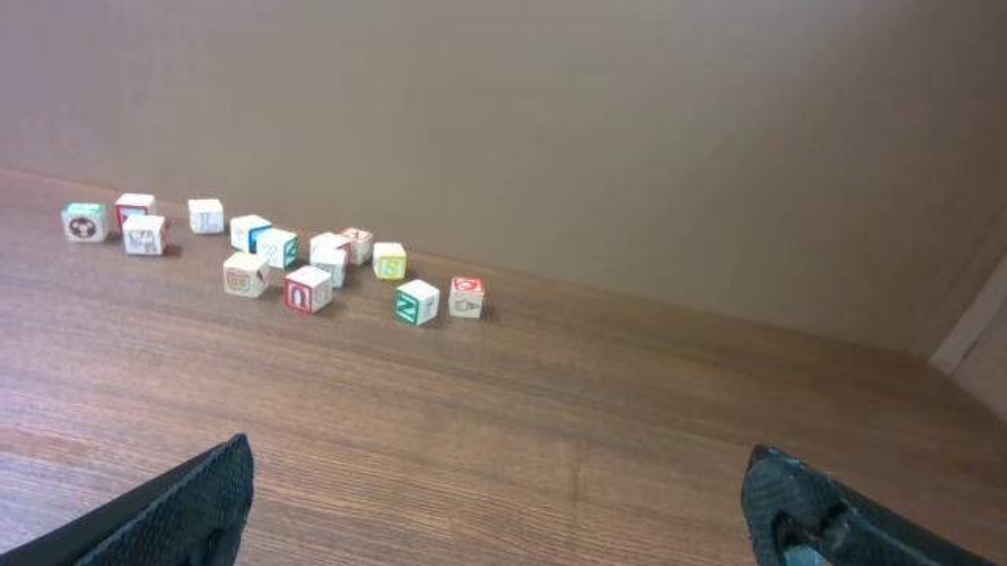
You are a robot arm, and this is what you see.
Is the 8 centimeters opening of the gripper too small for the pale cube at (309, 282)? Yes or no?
no
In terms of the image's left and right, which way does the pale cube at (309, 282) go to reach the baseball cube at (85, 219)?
left
